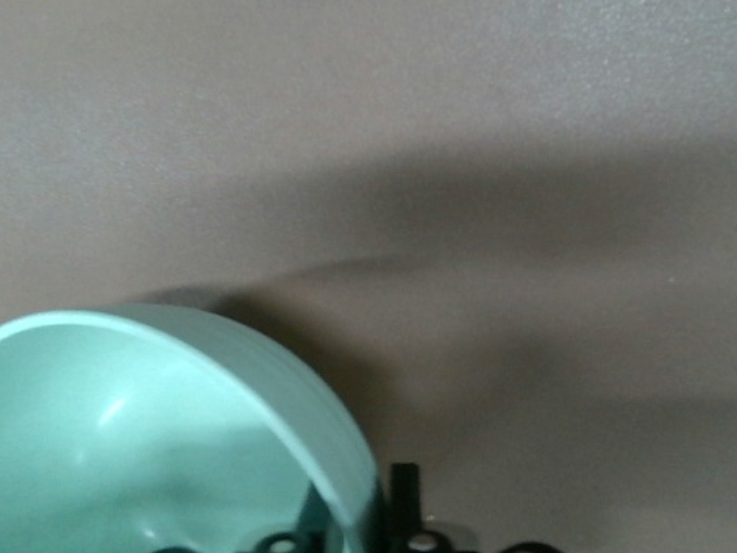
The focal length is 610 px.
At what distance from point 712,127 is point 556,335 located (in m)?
0.060

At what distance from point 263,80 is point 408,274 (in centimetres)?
6.4

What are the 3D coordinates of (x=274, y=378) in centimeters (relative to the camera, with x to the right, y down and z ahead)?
(-2.1, 2.3, 13.9)

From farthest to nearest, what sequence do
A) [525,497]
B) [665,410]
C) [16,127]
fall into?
1. [16,127]
2. [525,497]
3. [665,410]

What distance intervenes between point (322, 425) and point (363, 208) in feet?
0.190

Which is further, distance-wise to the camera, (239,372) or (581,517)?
(581,517)

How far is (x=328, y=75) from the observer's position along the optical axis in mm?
154

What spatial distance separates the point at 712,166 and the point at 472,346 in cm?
7.2

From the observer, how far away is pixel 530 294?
151mm

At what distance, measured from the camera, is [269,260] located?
0.176 m

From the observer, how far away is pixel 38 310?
0.216m

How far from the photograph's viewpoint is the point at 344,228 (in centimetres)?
16.5

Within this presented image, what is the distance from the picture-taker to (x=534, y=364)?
0.155m

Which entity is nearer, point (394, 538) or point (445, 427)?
point (394, 538)

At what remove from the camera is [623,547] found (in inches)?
6.28

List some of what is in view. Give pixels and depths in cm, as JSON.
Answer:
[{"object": "bowl", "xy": [89, 445], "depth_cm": 19.2}]

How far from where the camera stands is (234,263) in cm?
18.1

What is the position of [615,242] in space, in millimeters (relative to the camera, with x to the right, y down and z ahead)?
(59, -8, 140)
